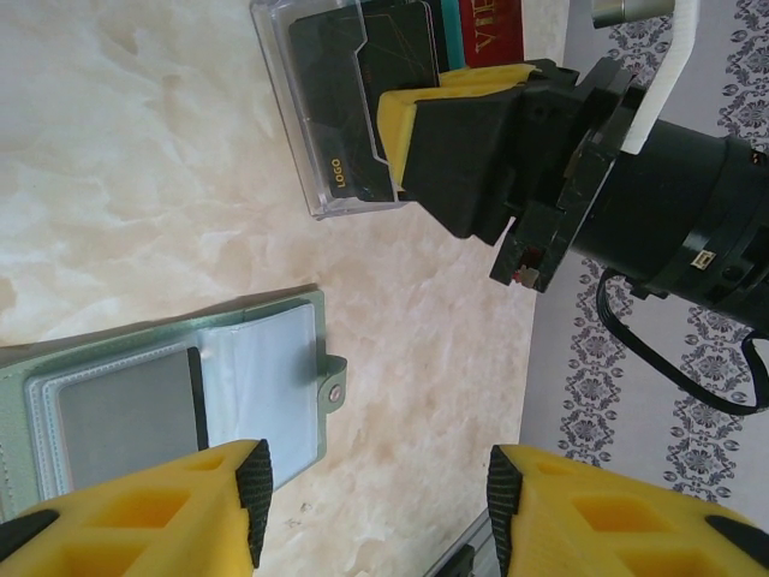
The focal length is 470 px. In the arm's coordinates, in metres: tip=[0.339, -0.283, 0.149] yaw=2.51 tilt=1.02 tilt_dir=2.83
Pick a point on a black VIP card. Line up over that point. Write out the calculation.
Black VIP card: at (349, 66)
Spot straight below the gripper: (72, 352)
Error right in the image ≈ 0.125 m
Error up in the image ≈ 0.117 m
Image right, in the arm's axes = (cos(yaw), sin(yaw)) = (cos(2.51), sin(2.51)) = (-0.807, 0.590)
Image up, in the arm's axes = (-sin(yaw), cos(yaw)) = (-0.590, -0.807)
Move = error right · image right + error up · image up = 0.125 · (-0.807, 0.590) + 0.117 · (-0.590, -0.807) = (-0.170, -0.021) m
Target = tip + move = (0.339, -0.283) + (-0.170, -0.021) = (0.169, -0.304) m
Distance to move = √((-0.170)² + (-0.021)²) = 0.171 m
Lined up before moving (within 0.02 m)? 0.171 ≥ 0.02, so no
